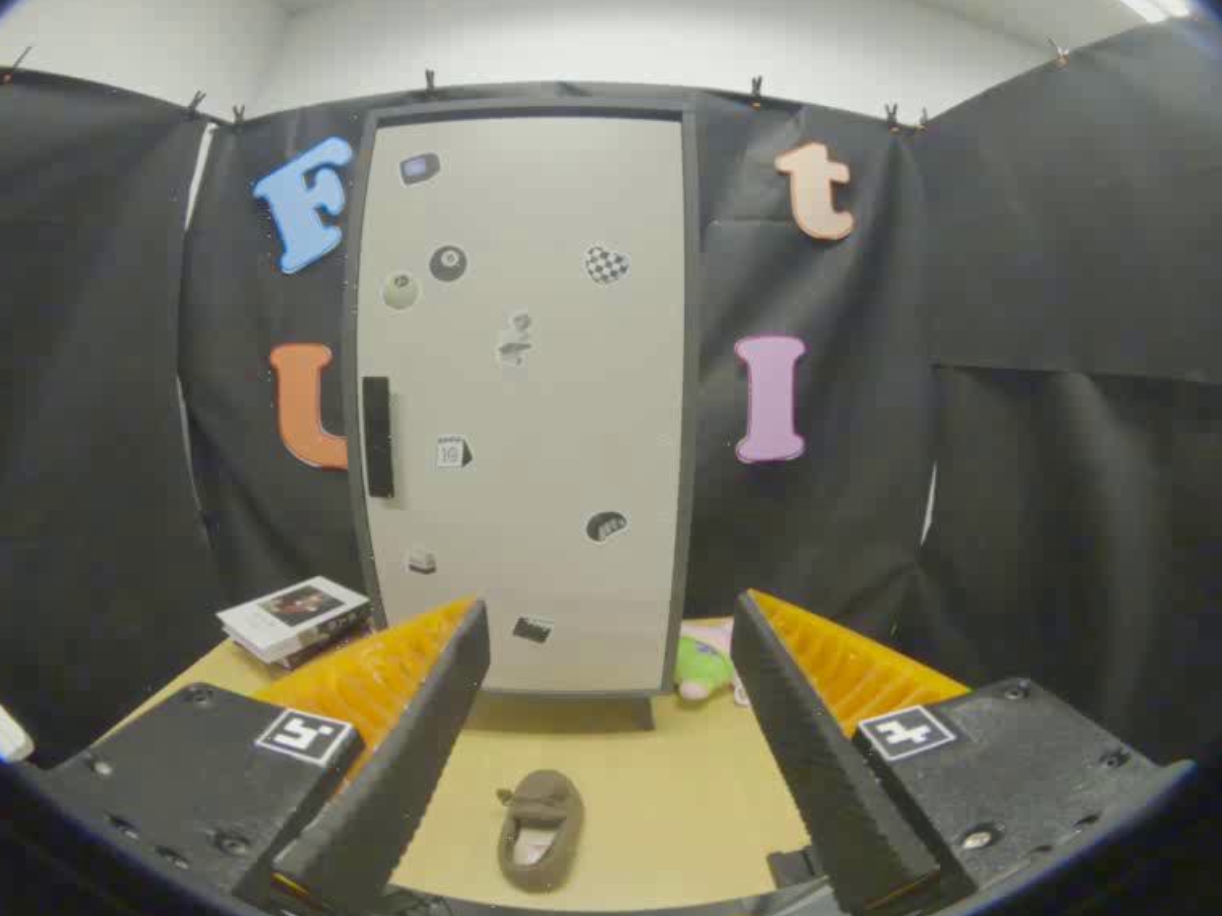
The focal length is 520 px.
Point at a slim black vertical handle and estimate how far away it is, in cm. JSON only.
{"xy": [377, 437], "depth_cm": 52.6}
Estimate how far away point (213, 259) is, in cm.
100.3
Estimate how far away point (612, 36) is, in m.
1.06
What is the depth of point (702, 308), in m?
1.11
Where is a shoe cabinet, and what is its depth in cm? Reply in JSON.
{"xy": [524, 403], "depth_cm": 53.4}
